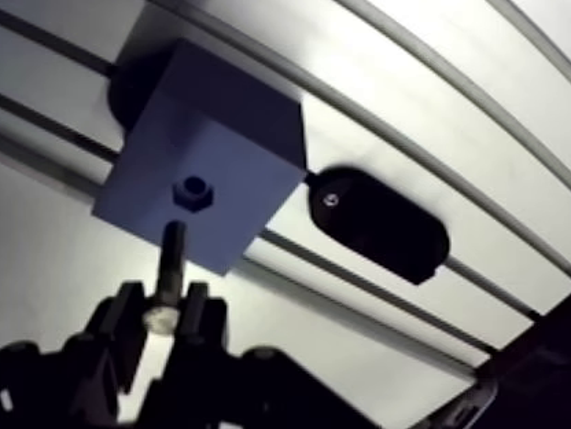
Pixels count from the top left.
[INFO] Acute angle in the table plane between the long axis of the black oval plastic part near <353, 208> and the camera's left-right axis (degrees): 21
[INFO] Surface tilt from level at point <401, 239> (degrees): 61
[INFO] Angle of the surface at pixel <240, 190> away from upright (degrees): 88
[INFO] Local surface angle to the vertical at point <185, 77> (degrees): 3
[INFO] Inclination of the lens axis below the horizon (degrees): 56
